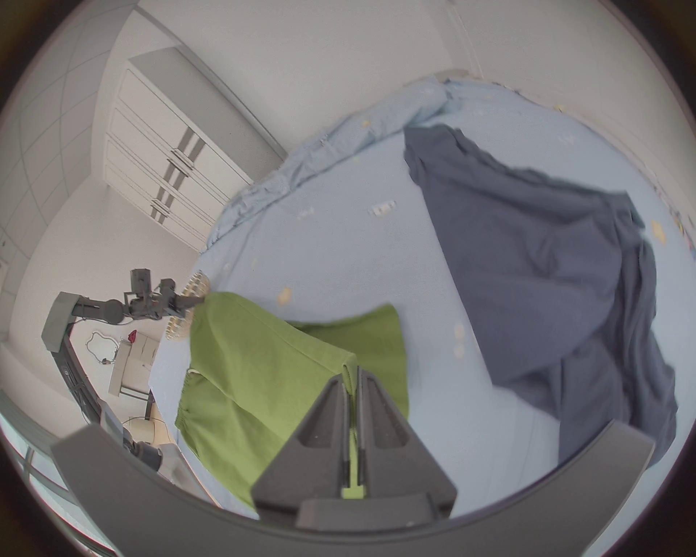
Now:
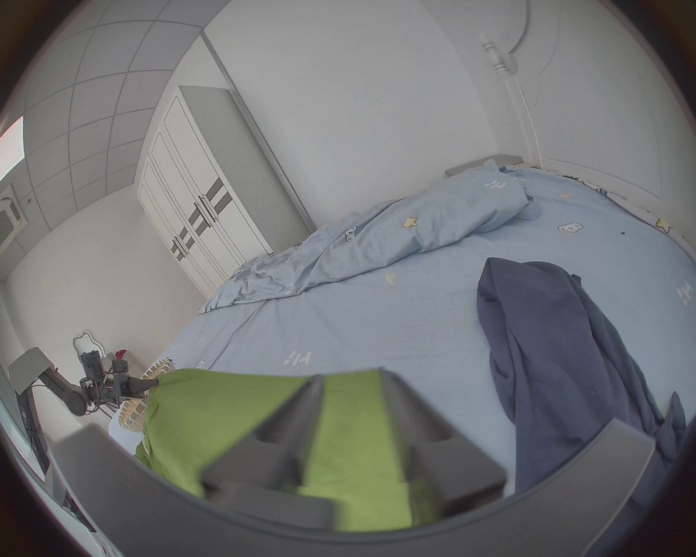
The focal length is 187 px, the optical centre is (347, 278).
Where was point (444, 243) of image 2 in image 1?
[390, 133]
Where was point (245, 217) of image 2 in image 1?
[222, 155]
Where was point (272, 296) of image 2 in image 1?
[271, 201]
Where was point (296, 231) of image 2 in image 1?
[271, 161]
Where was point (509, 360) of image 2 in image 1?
[415, 165]
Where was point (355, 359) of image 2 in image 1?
[340, 195]
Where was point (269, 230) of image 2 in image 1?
[246, 163]
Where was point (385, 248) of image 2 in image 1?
[351, 142]
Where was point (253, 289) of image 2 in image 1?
[251, 205]
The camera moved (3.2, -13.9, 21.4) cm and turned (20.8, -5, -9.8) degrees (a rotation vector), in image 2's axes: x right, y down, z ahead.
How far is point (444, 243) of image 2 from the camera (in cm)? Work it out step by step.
In image 1: (390, 133)
Lens distortion: too large to triangulate
Depth by eye ≈ 35.5 cm
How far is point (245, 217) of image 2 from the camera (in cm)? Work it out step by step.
In image 1: (222, 155)
Lens distortion: too large to triangulate
Depth by eye ≈ 113.6 cm
